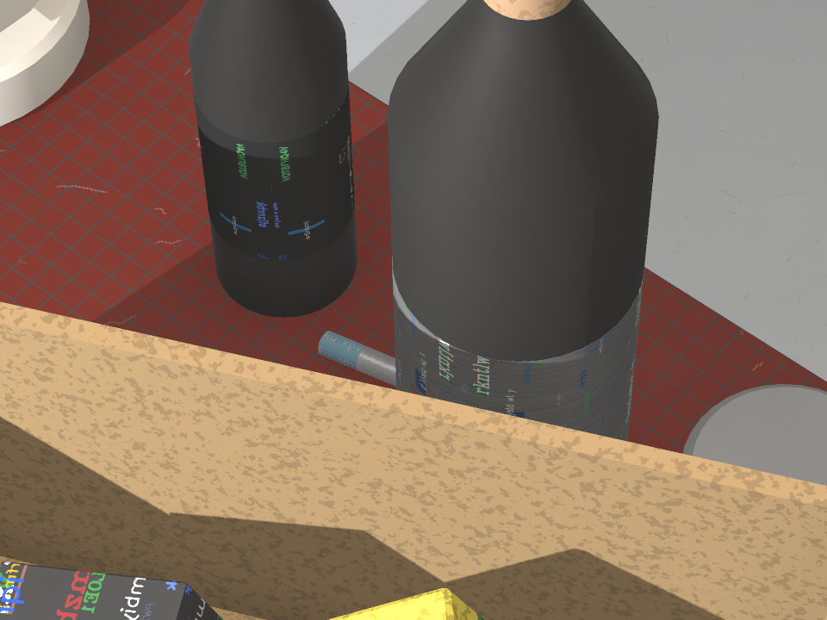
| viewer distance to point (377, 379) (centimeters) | 107 |
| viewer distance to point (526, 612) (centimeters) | 94 |
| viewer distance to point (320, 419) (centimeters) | 88 |
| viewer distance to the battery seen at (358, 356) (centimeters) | 107 |
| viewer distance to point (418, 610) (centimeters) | 87 |
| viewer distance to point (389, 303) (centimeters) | 109 |
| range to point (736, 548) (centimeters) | 87 |
